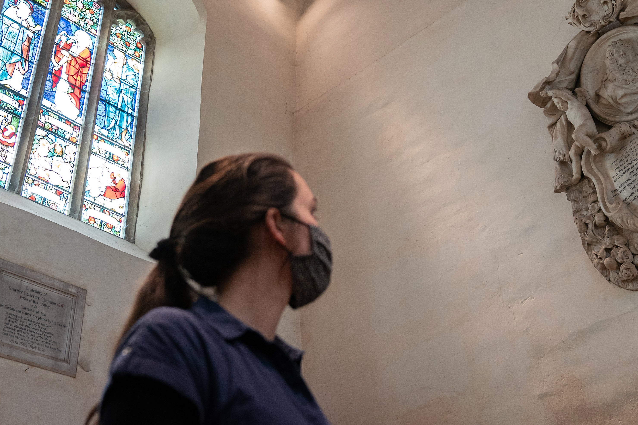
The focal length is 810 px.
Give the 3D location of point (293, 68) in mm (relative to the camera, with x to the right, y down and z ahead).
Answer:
(-276, -1592, 8852)

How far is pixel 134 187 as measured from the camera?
7.38 m

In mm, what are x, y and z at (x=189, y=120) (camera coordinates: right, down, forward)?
(-1179, -844, 7375)

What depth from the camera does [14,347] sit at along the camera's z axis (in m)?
5.20

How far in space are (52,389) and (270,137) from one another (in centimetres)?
356

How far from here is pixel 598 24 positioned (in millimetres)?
5703

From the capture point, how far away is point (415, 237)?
6553 mm

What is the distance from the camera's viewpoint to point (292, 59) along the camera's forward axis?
8909 mm

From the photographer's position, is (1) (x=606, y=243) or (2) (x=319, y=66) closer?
(1) (x=606, y=243)

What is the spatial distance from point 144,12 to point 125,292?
359 cm

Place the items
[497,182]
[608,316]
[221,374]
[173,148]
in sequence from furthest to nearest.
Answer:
[173,148]
[497,182]
[608,316]
[221,374]

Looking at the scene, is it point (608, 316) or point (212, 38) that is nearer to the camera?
point (608, 316)

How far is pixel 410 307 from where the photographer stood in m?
6.32

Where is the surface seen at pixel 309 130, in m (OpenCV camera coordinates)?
(-0.10, -0.84, 8.23)

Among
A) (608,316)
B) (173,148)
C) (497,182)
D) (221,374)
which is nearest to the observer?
(221,374)

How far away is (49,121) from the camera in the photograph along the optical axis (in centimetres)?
693

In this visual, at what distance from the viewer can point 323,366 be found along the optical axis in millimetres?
6764

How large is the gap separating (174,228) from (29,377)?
4080 millimetres

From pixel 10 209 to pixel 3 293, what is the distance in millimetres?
636

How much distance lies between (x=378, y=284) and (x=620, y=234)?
212 cm

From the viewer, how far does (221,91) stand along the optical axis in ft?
25.2

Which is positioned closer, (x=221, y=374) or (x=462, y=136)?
(x=221, y=374)

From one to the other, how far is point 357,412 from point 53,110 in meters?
3.61
